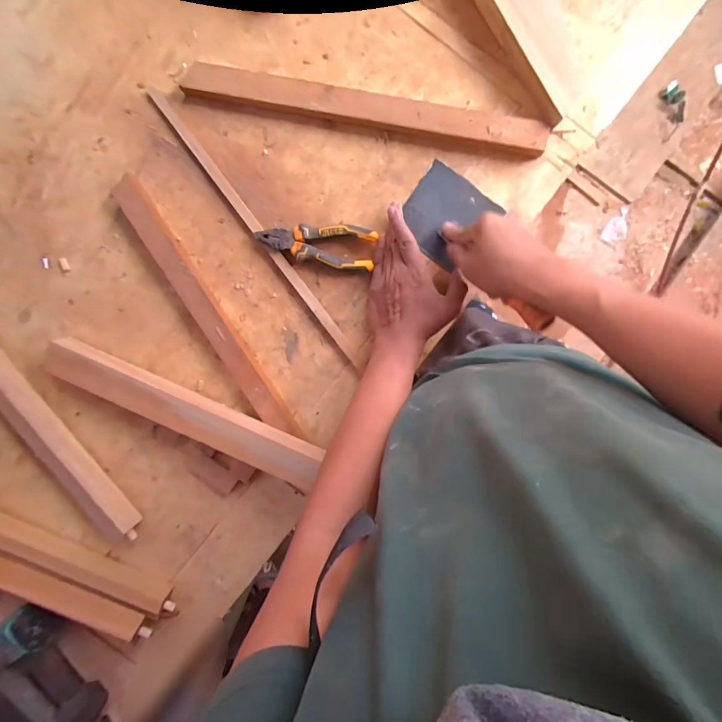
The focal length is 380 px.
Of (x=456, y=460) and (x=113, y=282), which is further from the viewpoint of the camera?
(x=113, y=282)

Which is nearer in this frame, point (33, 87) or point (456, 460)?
point (456, 460)

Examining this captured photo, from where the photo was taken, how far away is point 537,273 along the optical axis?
376 mm

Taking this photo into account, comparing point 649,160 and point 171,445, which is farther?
point 649,160

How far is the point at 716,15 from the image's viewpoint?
115.7 centimetres

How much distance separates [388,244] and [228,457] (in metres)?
0.362

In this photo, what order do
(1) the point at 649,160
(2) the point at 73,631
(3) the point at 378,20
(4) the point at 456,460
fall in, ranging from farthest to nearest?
(1) the point at 649,160
(2) the point at 73,631
(3) the point at 378,20
(4) the point at 456,460

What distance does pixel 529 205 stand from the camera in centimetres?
49.3

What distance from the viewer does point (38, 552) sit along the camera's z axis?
0.472 metres

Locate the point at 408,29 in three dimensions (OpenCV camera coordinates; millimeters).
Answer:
(59, -407, 472)

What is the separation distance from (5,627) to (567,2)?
42.27 inches

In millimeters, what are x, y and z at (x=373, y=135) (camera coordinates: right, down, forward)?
(16, -286, 488)

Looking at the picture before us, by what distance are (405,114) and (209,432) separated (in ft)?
1.574

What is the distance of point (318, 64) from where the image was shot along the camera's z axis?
484 millimetres

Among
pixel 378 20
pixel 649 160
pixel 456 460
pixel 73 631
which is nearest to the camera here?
pixel 456 460

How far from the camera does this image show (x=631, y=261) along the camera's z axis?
4.272 ft

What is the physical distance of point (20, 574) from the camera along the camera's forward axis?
46.2 cm

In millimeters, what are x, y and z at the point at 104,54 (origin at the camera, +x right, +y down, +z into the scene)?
(-331, -395, 494)

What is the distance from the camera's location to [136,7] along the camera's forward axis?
0.497m

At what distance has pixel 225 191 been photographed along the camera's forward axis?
1.673 feet

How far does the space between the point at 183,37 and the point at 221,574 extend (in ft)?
2.399

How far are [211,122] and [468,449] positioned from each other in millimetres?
517

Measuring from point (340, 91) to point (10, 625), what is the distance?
32.47 inches
